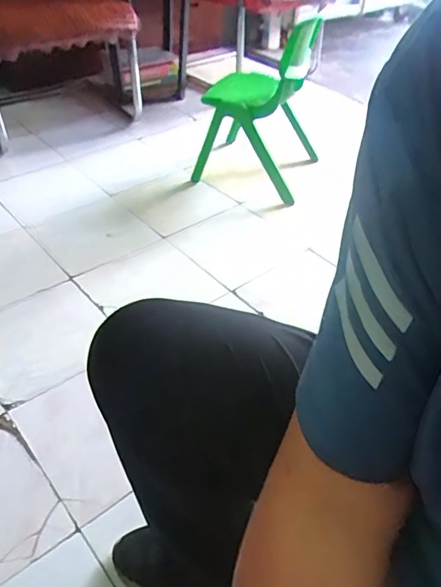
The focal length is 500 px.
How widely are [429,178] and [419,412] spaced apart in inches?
4.50

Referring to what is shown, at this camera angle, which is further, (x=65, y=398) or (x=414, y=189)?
(x=65, y=398)

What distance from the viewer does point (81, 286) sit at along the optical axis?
50.65 inches

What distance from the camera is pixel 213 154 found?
1.732 meters

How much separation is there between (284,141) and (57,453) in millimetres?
1196

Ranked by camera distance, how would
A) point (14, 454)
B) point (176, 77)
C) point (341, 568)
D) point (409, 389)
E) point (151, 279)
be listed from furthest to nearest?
point (176, 77) → point (151, 279) → point (14, 454) → point (341, 568) → point (409, 389)

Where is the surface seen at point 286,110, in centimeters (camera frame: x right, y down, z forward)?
(22.0, -61.5, 167.3)

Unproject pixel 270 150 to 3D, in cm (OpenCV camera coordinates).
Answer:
(16.0, -45.4, 158.3)

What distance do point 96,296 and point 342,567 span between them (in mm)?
1055

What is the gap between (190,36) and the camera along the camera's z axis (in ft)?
6.960

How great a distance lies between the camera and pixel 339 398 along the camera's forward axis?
276 mm

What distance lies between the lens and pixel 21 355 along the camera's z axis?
1.099m

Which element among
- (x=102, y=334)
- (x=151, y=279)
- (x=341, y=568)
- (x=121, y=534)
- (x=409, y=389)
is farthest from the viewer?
(x=151, y=279)

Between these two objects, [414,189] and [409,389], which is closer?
[414,189]

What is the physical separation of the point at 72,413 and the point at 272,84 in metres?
1.264

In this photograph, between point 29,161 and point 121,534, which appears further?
point 29,161

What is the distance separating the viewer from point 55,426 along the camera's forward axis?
3.193 ft

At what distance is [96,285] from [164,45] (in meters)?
1.433

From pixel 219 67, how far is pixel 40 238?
5.116ft

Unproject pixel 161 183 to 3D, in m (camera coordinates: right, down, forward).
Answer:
(-0.197, -0.367, 1.666)

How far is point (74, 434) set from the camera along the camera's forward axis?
95.7cm

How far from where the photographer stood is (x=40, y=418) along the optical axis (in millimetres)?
990

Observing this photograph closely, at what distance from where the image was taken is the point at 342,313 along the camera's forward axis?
27.8 centimetres
